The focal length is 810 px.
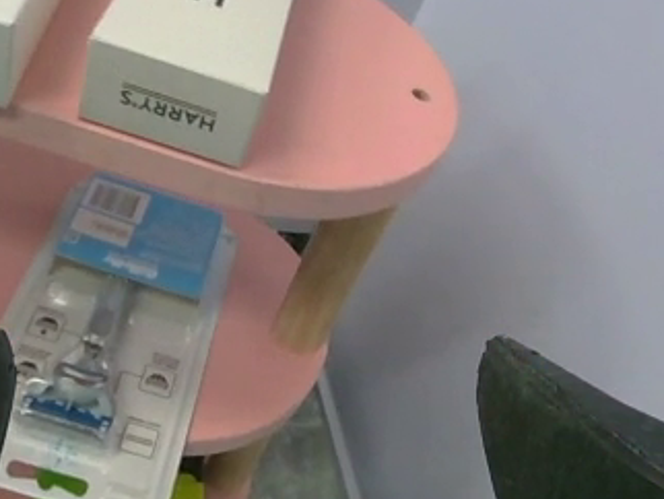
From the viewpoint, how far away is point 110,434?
36.8 cm

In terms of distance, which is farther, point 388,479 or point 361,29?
point 388,479

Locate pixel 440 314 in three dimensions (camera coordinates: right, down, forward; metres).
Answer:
(0.077, 0.047, 0.594)

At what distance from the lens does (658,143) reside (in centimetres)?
42.4

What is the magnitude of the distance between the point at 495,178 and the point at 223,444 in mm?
262

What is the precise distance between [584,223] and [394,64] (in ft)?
0.56

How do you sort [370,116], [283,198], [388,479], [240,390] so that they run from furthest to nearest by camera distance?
[388,479], [240,390], [370,116], [283,198]

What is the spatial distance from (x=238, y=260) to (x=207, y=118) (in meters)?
0.23

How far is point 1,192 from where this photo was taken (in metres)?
0.45

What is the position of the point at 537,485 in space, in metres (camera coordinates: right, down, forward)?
(0.029, 0.034, 0.118)

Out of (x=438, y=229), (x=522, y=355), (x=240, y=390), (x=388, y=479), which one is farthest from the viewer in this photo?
(x=388, y=479)

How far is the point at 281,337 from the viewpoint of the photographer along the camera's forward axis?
0.44 m

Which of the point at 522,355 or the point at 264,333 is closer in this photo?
the point at 522,355

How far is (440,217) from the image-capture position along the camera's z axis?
604 mm

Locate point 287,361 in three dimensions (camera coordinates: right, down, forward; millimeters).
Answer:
(-25, 61, 438)

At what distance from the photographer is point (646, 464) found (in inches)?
3.50

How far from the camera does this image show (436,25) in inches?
24.65

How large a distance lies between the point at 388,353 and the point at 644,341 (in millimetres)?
262

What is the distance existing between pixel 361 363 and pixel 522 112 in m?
0.27

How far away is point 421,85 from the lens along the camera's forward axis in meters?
0.35

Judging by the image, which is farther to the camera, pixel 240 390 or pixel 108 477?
pixel 240 390

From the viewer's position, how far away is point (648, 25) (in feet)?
1.43

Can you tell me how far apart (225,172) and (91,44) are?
59 mm
